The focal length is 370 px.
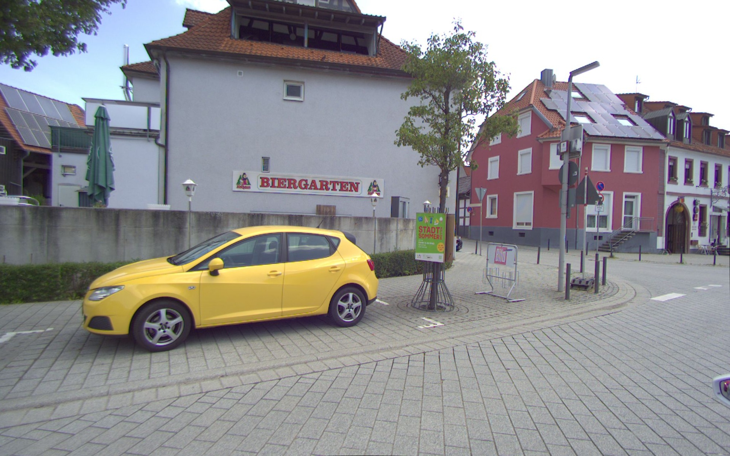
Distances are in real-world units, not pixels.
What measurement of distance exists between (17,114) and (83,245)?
27.9 m

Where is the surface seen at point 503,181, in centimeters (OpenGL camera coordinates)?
(1131, 393, -3120)

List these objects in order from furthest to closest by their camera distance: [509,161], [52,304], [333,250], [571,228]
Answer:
[509,161], [571,228], [52,304], [333,250]

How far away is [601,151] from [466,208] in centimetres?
1183

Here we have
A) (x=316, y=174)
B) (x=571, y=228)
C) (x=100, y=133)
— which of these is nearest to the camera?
(x=100, y=133)

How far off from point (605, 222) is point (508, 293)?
77.1 feet

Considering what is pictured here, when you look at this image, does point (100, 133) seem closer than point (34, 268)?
No

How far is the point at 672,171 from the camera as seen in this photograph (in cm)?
2853

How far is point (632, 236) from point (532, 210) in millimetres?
6675

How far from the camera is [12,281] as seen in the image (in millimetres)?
6589

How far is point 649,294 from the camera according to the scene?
8.88 metres

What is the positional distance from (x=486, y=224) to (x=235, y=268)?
30889 mm

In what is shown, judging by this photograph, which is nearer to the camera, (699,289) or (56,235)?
(56,235)

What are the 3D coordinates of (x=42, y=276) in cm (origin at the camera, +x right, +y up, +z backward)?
(-583, -78, -672)

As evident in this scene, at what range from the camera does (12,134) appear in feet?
82.5

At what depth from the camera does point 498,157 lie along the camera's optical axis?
104 ft

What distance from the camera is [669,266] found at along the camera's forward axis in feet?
50.6

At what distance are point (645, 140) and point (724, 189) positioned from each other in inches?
382

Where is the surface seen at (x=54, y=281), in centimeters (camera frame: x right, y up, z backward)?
(-571, -90, -682)

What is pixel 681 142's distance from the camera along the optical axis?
28.9 metres

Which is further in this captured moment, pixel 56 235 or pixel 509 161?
pixel 509 161

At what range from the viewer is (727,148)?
109 feet

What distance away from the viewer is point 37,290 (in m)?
6.70
